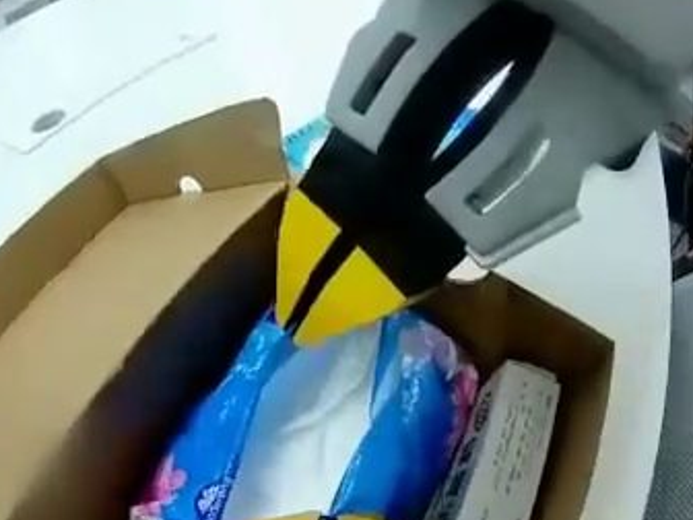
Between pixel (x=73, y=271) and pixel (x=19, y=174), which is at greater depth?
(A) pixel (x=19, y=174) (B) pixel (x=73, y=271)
(A)
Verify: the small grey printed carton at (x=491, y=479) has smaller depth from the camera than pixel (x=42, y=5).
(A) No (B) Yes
(B)
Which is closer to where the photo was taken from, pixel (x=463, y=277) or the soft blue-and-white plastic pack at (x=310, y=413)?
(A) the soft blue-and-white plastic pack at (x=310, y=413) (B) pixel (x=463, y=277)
(A)
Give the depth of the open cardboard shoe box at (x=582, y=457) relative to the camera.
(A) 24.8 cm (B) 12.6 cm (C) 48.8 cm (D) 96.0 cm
(B)
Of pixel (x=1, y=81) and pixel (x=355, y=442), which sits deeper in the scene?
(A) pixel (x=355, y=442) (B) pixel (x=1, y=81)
(B)
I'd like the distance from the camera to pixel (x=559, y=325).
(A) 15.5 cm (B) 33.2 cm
(A)
